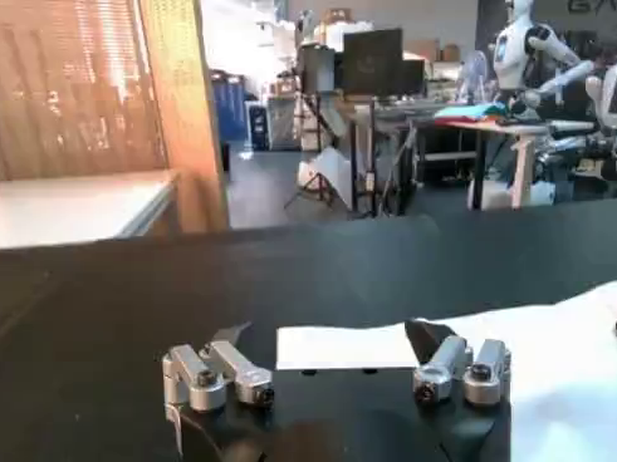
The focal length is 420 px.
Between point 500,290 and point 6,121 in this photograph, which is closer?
point 500,290

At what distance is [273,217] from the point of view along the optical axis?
11.098 ft

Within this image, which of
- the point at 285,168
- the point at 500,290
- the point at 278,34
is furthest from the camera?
the point at 278,34

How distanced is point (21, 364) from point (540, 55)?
3244 mm

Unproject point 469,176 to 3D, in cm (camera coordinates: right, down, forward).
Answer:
(158.6, -53.9, 407.0)

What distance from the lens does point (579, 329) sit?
327mm

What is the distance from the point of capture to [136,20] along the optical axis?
1231mm

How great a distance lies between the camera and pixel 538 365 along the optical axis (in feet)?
0.973

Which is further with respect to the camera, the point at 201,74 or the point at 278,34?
the point at 278,34

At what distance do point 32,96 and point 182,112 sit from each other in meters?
0.490

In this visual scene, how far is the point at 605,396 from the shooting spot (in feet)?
0.858

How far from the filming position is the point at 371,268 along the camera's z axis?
492 mm

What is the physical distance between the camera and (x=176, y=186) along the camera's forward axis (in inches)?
43.80

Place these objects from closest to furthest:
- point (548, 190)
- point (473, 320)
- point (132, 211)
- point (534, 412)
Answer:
point (534, 412), point (473, 320), point (132, 211), point (548, 190)

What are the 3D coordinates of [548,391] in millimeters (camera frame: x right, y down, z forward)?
(159, 106, 272)

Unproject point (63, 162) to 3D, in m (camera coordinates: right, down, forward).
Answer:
(-0.763, -0.213, 1.288)

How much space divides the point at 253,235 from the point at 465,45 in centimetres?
819.9

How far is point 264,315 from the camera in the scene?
1.329ft

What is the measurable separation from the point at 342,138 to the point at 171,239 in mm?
3687

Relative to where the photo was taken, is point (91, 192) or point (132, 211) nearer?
point (132, 211)

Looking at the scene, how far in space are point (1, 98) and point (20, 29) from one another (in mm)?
201

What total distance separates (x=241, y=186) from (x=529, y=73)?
281.6cm

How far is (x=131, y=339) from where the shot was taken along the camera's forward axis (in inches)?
14.81
